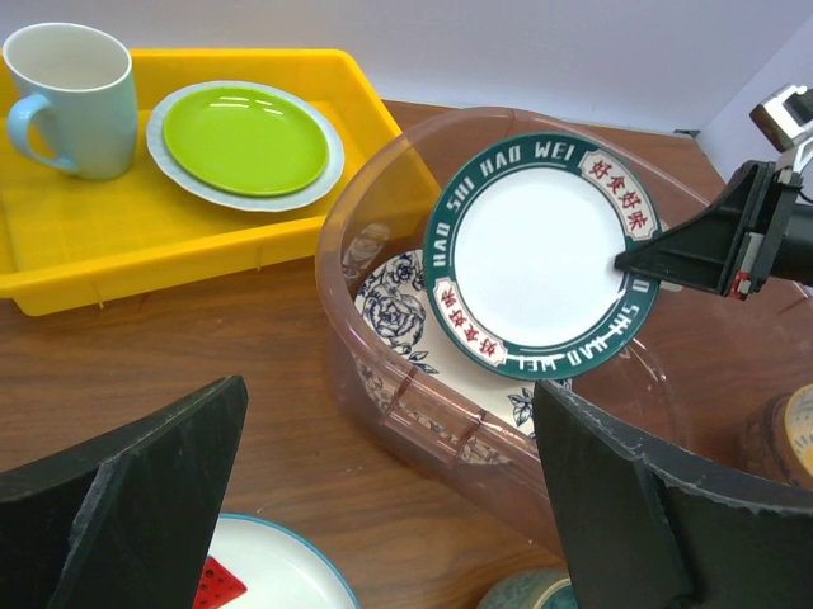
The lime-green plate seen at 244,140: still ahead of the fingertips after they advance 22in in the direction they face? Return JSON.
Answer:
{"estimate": false}
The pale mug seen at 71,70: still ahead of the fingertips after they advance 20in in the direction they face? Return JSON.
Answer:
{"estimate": false}
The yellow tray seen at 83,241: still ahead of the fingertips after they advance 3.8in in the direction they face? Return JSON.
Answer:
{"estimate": true}
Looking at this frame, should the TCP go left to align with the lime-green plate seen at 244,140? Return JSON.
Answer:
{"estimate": true}
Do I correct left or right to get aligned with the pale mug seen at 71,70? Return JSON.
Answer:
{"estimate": "left"}
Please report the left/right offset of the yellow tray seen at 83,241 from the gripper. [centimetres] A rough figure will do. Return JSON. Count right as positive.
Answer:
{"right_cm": -26}
